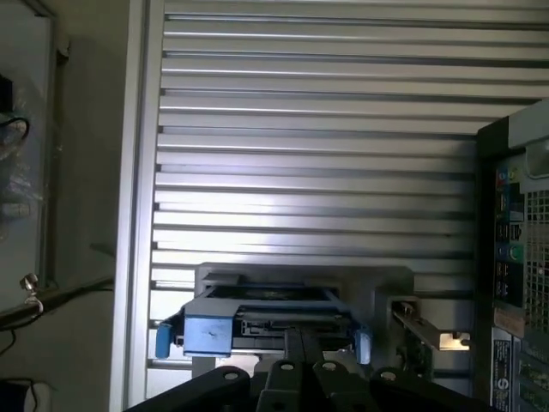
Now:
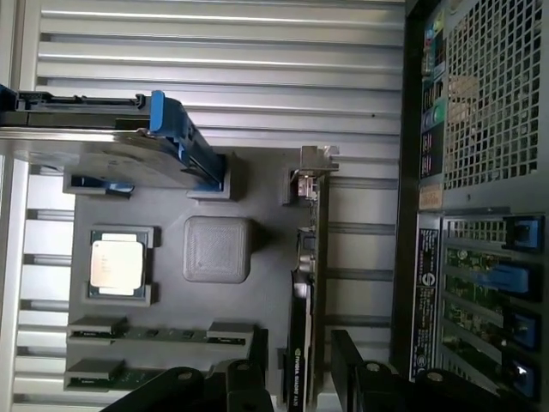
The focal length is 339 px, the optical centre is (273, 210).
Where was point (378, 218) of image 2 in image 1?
[454, 325]
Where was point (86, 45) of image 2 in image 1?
[193, 173]
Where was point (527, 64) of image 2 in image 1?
out of view
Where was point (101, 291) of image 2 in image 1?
hidden
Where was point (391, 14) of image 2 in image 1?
[460, 145]
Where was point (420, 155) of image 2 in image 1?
[494, 277]
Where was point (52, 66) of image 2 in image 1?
[164, 193]
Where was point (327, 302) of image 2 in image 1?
hidden
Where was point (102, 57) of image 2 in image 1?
[208, 185]
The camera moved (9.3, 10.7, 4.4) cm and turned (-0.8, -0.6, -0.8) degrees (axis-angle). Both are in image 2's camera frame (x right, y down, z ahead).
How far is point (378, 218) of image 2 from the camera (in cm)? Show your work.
Same point in image 1: (454, 325)
Lens distortion: small
With the camera's turn undone = (454, 325) rotated by (0.8, 0.6, 0.8) degrees = (456, 323)
Shift in y = 323 - 218 = 105 px
Pixels from centre = 323 - 210 = 113 px
Depth = (focal length * move down - pixels from centre * move ahead) / shift = (339 * 10.7 - 113 * 4.4) / 105 = (3627.3 - 497.2) / 105 = 3130.1 / 105 = 29.8 cm
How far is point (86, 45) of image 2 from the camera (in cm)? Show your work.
Same point in image 1: (193, 173)
Lens distortion: small
With the camera's turn undone = (193, 173) rotated by (0.8, 0.6, 0.8) degrees = (197, 167)
Shift in y = 167 - 45 = 122 px
Pixels from centre = 167 - 210 = -43 px
Depth = (focal length * move down - pixels from centre * move ahead) / shift = (339 * 10.7 - (-43) * 4.4) / 122 = (3627.3 - (-189.2)) / 122 = 3816.5 / 122 = 31.3 cm
